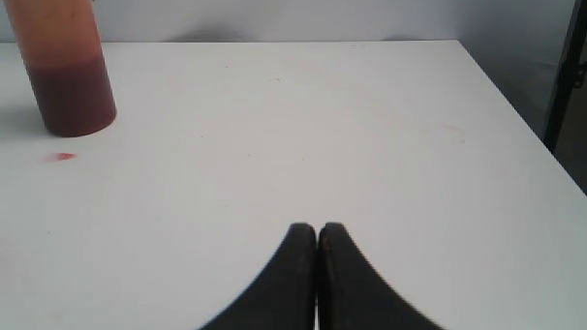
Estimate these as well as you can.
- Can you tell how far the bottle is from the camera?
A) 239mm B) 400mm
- B
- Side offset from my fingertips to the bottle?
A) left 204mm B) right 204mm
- A
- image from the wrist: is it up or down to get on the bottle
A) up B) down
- A
